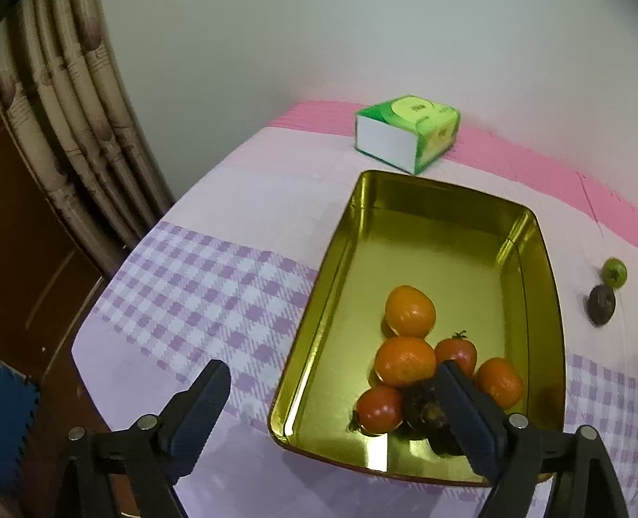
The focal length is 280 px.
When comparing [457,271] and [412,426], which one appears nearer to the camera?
[412,426]

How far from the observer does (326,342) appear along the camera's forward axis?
19.9 centimetres

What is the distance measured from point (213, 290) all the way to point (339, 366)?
131 mm

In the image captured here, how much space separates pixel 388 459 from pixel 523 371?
0.125m

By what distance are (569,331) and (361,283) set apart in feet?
0.676

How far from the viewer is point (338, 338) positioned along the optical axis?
0.200m

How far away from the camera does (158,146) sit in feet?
2.744

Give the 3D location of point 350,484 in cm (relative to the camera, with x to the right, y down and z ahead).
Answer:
(1.8, 14.0, 13.5)

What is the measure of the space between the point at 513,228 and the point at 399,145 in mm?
164

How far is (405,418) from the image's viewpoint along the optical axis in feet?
0.443

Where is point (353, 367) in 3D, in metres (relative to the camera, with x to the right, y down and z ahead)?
(0.024, 0.075, 0.186)

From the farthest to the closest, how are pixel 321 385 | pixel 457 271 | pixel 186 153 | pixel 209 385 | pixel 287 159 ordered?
pixel 186 153, pixel 287 159, pixel 457 271, pixel 321 385, pixel 209 385

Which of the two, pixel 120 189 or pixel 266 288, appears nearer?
pixel 266 288

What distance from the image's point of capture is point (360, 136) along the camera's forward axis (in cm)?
34.8

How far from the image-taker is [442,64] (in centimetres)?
36.3

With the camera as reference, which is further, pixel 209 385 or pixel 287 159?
pixel 287 159

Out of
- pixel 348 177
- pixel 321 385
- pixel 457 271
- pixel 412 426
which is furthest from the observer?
pixel 348 177

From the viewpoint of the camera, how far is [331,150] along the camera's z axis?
37.5 cm

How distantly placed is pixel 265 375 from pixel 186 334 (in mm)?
81

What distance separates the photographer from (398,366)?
0.151 m

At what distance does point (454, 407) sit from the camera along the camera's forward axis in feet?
0.271

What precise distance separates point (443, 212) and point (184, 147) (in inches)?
32.68

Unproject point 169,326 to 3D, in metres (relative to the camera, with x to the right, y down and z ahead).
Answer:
(-0.133, 0.057, 0.220)
